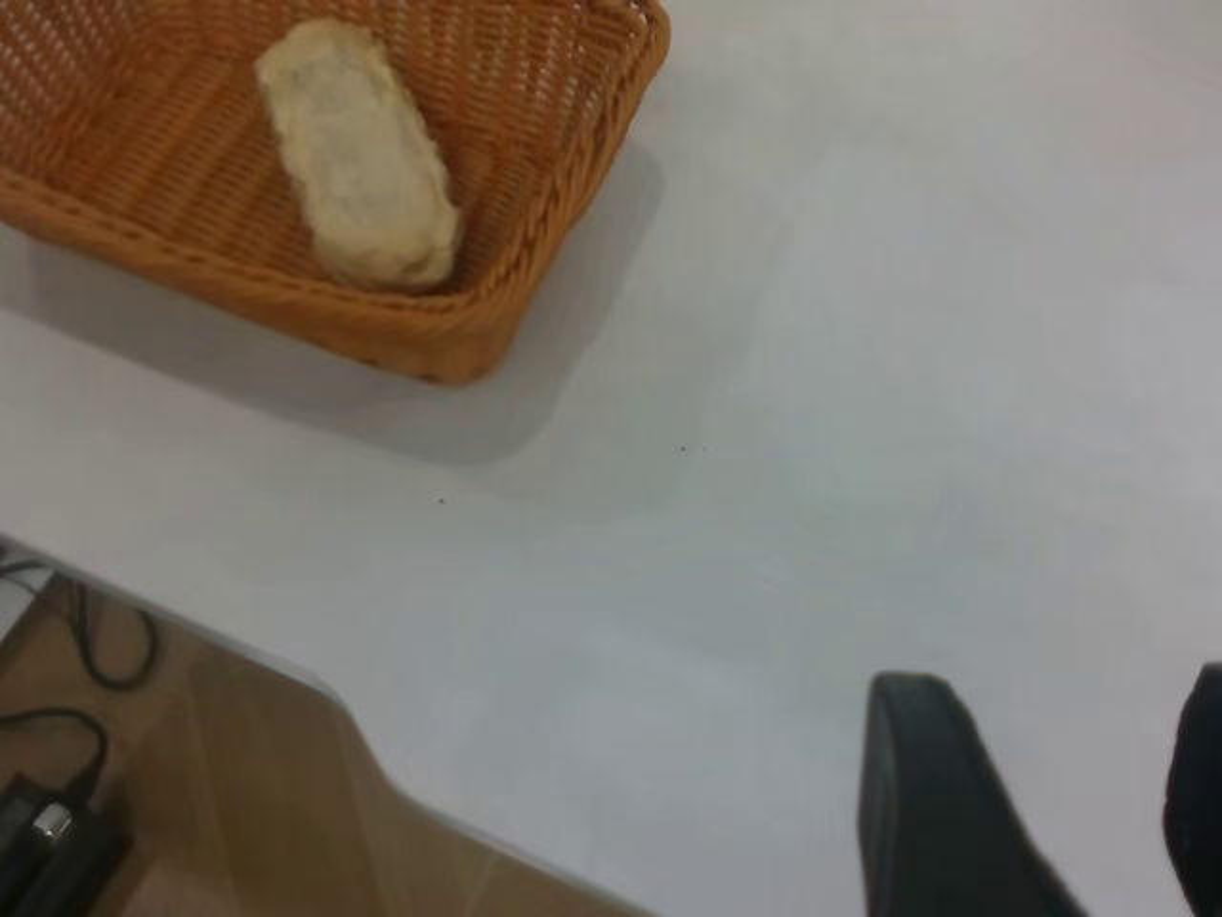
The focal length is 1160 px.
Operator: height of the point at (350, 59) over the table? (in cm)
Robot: Measured up from the table, the point at (350, 59) is at 5.9 cm.
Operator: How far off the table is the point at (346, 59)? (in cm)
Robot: The point at (346, 59) is 5.9 cm above the table.
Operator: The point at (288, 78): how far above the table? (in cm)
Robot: The point at (288, 78) is 5.8 cm above the table.
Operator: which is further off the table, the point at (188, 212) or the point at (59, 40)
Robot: Of the point at (188, 212) and the point at (59, 40), the point at (59, 40) is higher.
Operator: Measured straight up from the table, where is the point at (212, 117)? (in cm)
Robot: The point at (212, 117) is 1.8 cm above the table.
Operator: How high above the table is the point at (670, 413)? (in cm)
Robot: The point at (670, 413) is 0.0 cm above the table.
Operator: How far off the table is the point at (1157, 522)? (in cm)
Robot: The point at (1157, 522) is 0.0 cm above the table.
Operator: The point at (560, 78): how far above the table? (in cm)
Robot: Relative to the table, the height of the point at (560, 78) is 4.8 cm.
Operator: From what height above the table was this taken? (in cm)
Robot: The lens's height over the table is 42.0 cm.
